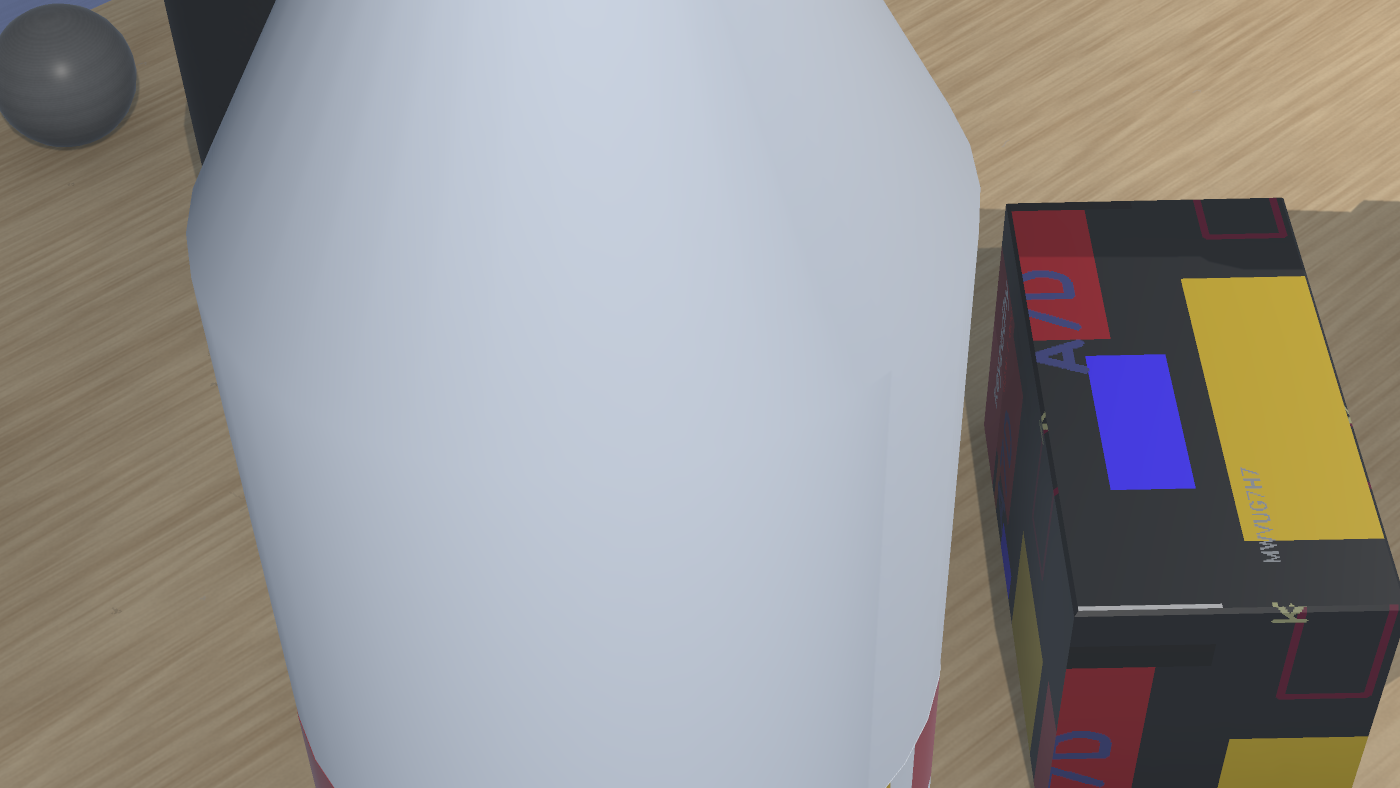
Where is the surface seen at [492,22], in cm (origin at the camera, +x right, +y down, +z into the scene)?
(-1.9, -3.4, 20.3)

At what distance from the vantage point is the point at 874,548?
24.3cm

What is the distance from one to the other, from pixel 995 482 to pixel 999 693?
0.190ft

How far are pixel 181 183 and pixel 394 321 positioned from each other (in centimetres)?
42.1

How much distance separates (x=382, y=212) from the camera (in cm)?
21.2

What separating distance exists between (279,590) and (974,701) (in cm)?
25.2

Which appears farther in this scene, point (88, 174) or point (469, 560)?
point (88, 174)

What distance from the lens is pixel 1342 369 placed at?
55.4 centimetres

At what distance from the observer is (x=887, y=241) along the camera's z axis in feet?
0.735

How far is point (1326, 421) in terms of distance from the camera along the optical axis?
0.442 metres

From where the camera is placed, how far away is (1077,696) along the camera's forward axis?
0.426 metres

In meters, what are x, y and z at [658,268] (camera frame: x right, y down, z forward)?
(-0.004, -0.012, 0.211)

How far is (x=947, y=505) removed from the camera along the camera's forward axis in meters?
0.263

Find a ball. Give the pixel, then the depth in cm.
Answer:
(65, 75), 60.0 cm

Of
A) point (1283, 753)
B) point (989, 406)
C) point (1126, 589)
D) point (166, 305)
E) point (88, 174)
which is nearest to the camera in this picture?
point (1126, 589)

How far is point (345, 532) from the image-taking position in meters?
0.233

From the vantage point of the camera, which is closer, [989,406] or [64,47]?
[989,406]

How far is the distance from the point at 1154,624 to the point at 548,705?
197 millimetres
